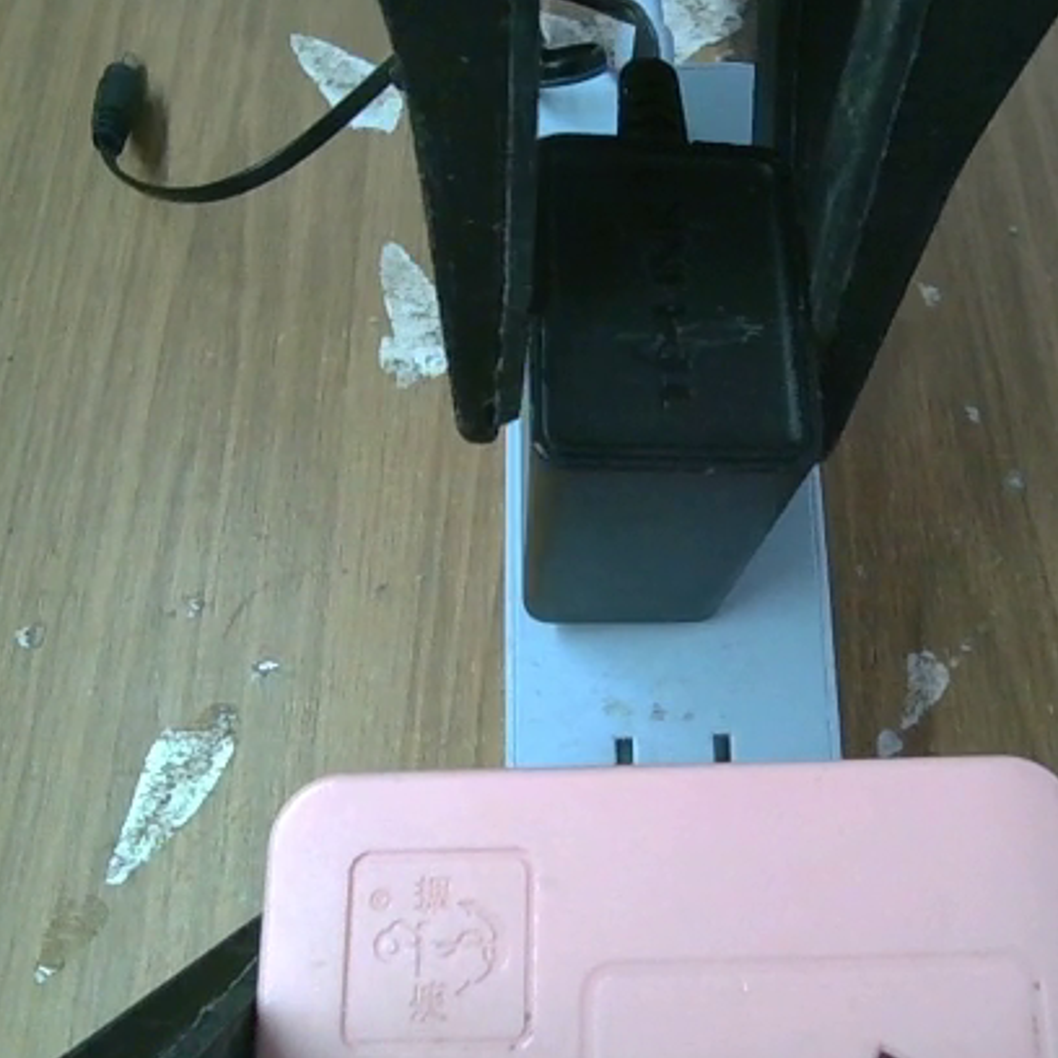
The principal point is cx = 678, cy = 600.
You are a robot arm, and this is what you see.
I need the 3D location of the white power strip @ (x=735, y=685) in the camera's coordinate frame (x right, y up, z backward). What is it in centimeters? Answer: (0.7, -1.1, -12.8)
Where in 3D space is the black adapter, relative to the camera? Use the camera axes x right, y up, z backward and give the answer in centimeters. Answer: (-0.1, 1.5, -8.7)
